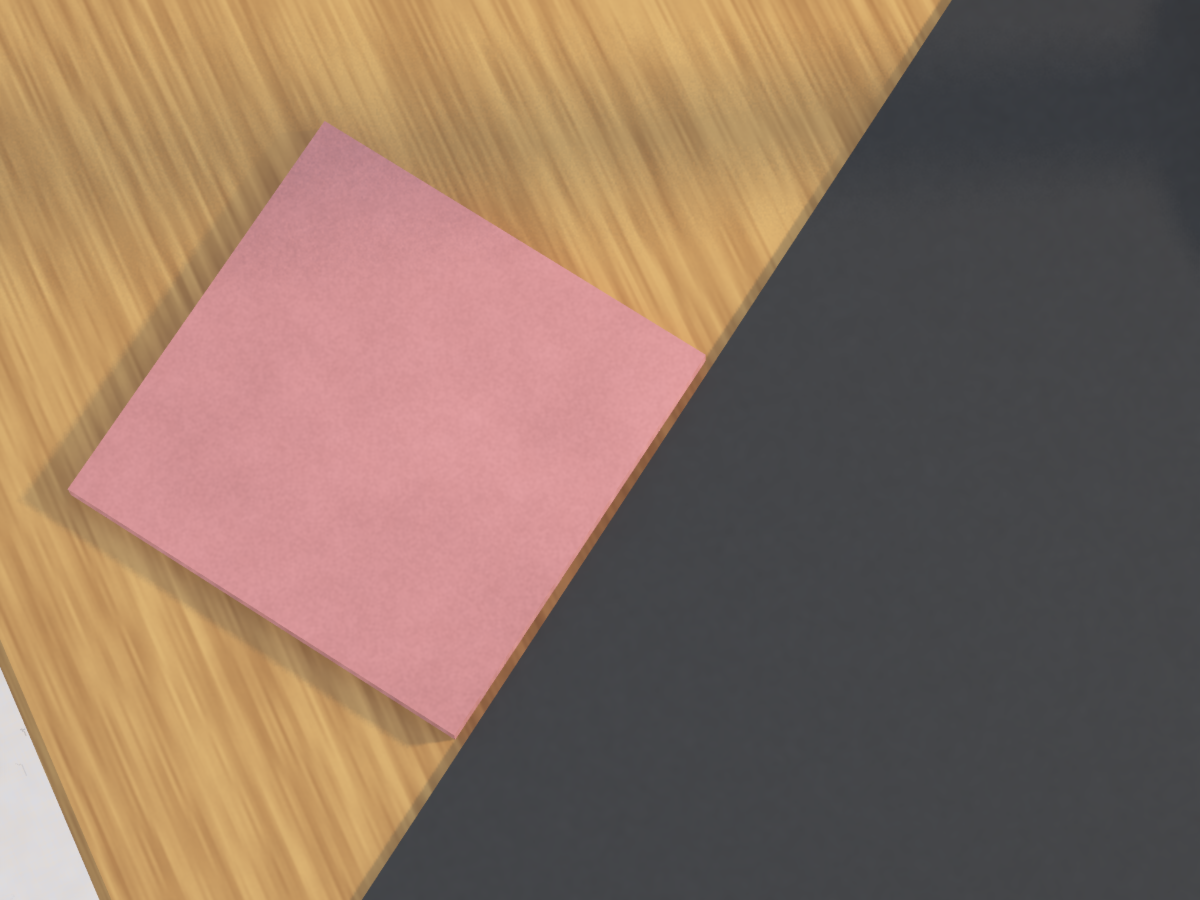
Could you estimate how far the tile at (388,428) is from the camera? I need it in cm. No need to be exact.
Approximately 67 cm.
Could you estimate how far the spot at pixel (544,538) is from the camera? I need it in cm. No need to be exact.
Approximately 67 cm.
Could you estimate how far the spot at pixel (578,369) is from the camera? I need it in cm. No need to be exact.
Approximately 68 cm.
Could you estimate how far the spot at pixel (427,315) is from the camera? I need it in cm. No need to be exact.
Approximately 68 cm.
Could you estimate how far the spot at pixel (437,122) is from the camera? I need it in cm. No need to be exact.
Approximately 69 cm.
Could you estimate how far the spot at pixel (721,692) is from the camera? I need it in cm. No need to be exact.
Approximately 66 cm.
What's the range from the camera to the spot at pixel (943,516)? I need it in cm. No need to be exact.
About 67 cm from the camera.
